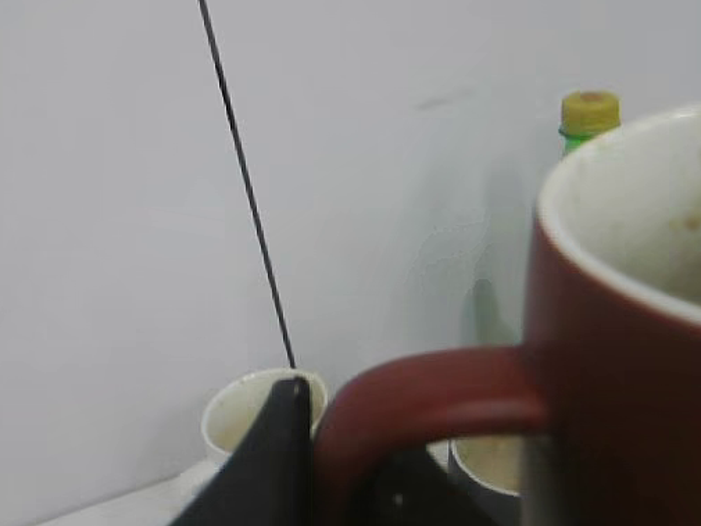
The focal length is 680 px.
> the spot at (661,150) vs the red cup at (647,400), which is further away
spot at (661,150)
> Between the spot at (78,65) and the spot at (376,401), which is further from where the shot was taken?
spot at (78,65)
> Depth check: is the spot at (665,385) in front of the spot at (253,142) from the camera's point of view?
Yes
> What distance separates the spot at (283,113) from the camera? Use mm.
435
